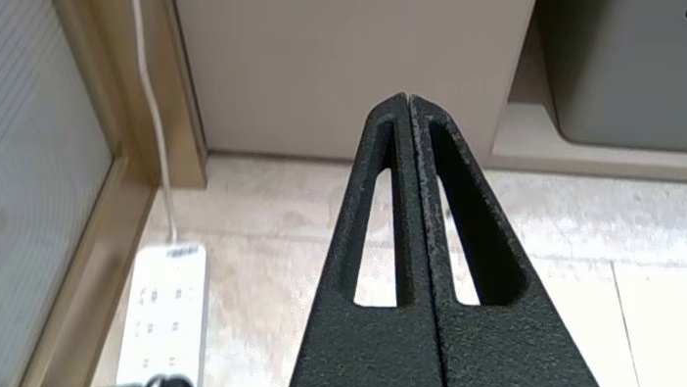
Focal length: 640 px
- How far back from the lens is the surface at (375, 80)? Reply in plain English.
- Along the camera's viewing axis, the surface at (375, 80) is 81.0cm out.
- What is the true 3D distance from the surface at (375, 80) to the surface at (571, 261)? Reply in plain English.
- The direct distance between the surface at (375, 80) and the surface at (571, 261) works out to 35.9cm.
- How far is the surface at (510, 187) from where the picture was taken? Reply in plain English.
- From the lens, the surface at (510, 187) is about 94.1cm away.
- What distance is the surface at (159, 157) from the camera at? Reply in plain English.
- The camera sees the surface at (159, 157) at a depth of 87.5cm.
